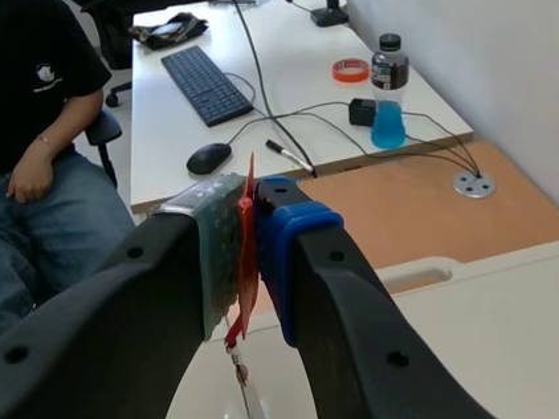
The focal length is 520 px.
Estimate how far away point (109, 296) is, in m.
0.076
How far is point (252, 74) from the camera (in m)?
1.310
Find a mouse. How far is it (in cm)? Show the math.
Pixel: (209, 157)
Endpoints: (191, 173), (224, 144)
Size in the image = √((224 − 191)² + (173 − 144)²) = 44 px
True size ≈ 8.9 cm
Distance from the camera = focal length × true size ÷ size in the image = 520 × 8.9 ÷ 44 = 105.2 cm
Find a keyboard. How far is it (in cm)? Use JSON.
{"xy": [216, 100], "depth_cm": 120.7}
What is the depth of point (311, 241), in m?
0.097
